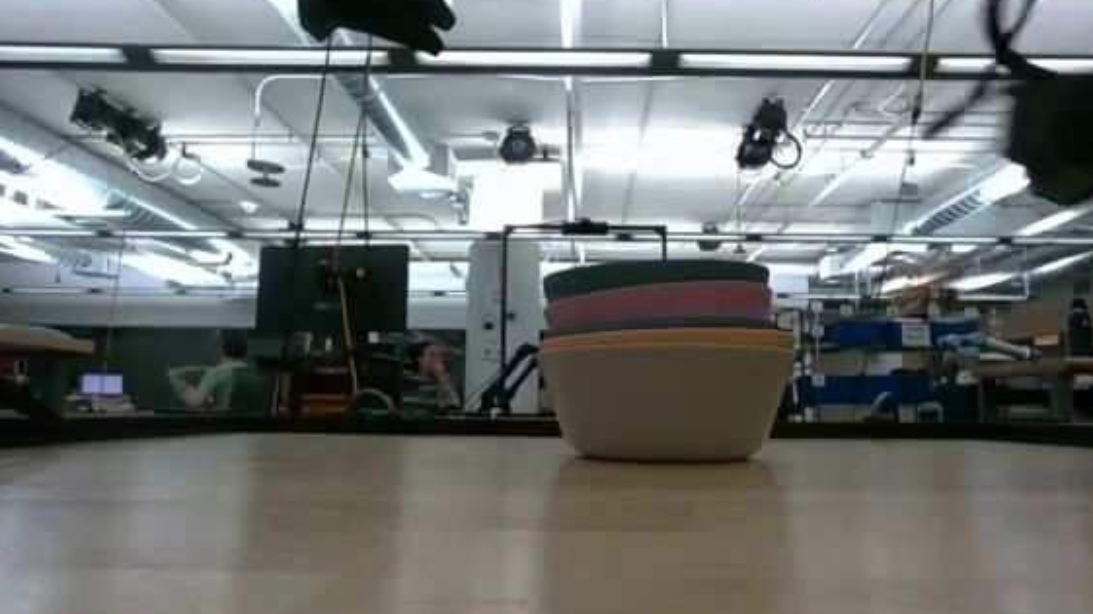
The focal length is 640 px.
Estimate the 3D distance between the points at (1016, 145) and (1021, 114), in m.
0.014
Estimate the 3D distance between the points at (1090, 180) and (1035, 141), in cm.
4.3
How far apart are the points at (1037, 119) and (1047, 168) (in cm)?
2.5
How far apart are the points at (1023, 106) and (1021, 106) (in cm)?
0.1
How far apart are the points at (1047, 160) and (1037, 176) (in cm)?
0.7
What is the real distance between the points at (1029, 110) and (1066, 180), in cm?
4.0
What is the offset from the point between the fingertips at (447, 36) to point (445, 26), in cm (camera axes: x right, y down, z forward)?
0.4, 0.5, -2.5
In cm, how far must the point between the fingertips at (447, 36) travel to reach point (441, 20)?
2.7
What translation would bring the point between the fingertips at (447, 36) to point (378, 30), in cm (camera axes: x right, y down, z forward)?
-4.9, -0.6, 0.4
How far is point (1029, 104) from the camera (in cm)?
28.4
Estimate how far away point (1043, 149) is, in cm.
28.1
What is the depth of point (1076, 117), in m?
0.219
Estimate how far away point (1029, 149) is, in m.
0.282
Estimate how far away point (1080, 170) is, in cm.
23.6
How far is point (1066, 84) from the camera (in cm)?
27.1
